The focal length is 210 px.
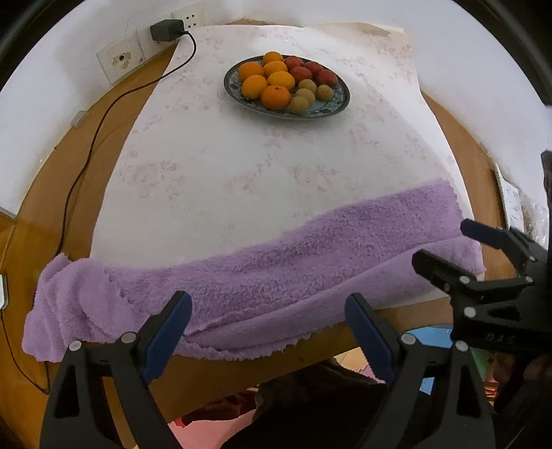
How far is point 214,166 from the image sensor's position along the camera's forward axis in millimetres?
209

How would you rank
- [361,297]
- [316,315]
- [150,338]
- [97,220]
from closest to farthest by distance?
[150,338] → [361,297] → [316,315] → [97,220]

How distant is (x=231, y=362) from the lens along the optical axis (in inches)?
6.29

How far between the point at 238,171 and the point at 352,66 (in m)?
0.348

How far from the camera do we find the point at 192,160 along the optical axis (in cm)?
21.0

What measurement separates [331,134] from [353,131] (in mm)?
36

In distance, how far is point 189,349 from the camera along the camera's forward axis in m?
0.145

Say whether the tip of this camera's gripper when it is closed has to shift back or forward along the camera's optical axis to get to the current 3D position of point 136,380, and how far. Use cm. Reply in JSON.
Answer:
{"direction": "back", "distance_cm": 8.4}

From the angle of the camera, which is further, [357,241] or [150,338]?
[357,241]

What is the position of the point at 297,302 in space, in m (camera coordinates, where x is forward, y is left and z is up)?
(0.161, -0.023, -0.052)

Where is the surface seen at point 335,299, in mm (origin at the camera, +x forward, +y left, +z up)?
(161, -55, -52)

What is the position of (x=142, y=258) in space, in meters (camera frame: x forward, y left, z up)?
(0.179, 0.123, -0.022)

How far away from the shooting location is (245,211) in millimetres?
198

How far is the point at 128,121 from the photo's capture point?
228 mm

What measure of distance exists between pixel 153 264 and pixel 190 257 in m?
0.039

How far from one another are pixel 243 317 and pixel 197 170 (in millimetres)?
153

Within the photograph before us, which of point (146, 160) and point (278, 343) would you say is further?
point (146, 160)

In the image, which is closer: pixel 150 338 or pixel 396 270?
pixel 150 338

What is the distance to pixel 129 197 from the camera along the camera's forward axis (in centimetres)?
19.5

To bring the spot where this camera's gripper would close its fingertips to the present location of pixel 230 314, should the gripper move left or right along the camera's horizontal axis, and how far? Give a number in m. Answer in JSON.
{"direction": "left", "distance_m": 0.029}

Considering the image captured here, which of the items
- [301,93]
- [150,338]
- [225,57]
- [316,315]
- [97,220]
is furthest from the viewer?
[225,57]

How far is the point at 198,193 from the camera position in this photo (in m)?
0.200

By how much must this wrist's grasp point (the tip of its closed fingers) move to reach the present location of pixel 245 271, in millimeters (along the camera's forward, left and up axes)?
(39, 19, 6)

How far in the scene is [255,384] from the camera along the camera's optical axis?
15.6 centimetres

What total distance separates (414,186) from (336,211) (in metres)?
0.133

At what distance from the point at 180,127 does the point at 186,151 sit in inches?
1.80

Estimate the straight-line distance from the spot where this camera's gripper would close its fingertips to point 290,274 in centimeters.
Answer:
4.5
